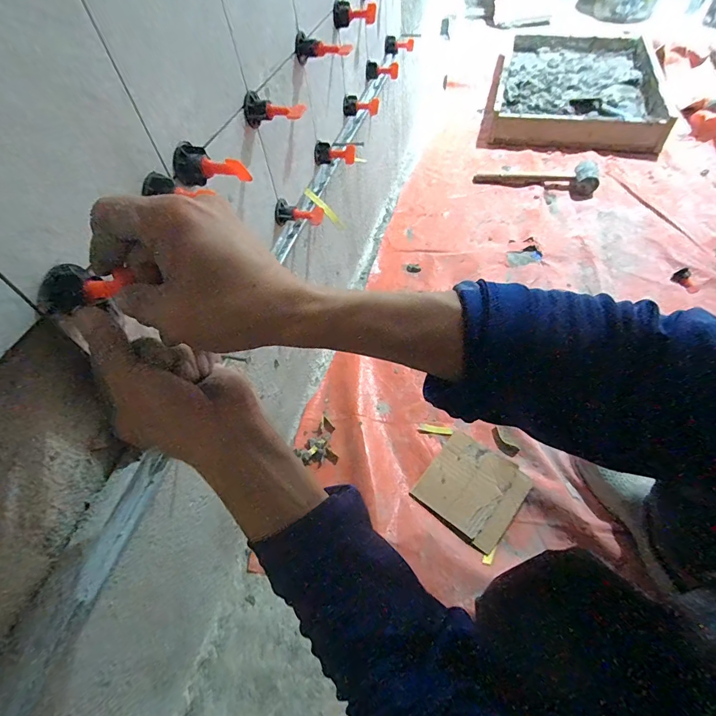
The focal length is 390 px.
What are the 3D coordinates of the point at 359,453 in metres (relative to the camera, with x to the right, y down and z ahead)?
(0.002, 0.175, 0.715)

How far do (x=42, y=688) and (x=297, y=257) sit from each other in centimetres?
55.6

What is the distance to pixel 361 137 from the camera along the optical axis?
900 mm

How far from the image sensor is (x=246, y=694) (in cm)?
53.5

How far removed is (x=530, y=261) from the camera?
985 millimetres

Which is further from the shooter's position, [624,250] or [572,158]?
[572,158]

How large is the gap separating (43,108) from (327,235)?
22.06 inches

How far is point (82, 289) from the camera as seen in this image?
9.29 inches

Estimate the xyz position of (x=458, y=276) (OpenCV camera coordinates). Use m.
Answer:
(0.255, -0.207, 0.991)

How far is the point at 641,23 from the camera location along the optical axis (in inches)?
71.61

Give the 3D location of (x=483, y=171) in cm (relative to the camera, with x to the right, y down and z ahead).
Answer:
(39.8, -59.0, 123.5)

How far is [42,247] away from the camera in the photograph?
230 mm

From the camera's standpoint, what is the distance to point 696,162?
3.829ft

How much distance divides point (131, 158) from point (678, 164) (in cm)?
150.5

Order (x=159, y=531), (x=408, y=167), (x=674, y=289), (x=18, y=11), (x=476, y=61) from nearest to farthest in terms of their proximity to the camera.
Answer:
(x=18, y=11) < (x=159, y=531) < (x=674, y=289) < (x=408, y=167) < (x=476, y=61)

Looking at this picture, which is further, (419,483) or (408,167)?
(408,167)

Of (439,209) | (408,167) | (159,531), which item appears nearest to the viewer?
(159,531)

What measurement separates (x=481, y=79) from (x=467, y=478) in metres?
1.753

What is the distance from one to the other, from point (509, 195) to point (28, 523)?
4.151ft

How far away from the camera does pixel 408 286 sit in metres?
0.980

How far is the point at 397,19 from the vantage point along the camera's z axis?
2.826ft

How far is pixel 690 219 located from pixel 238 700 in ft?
4.732

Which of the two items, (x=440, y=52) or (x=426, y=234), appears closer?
(x=426, y=234)
